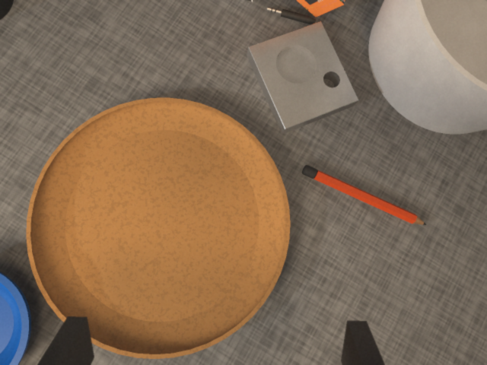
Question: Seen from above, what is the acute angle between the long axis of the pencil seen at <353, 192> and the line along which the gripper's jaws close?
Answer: 23 deg

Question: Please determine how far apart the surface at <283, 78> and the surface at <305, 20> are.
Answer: 66 mm

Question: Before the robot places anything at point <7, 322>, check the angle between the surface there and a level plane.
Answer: 0 deg

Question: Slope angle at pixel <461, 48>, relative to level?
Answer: 0 deg

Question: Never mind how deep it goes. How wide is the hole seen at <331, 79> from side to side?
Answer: 15 mm

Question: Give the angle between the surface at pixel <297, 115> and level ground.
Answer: 0 deg

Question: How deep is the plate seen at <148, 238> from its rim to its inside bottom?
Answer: 13 mm

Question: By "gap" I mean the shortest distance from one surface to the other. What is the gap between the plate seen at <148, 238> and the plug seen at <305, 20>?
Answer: 109 mm

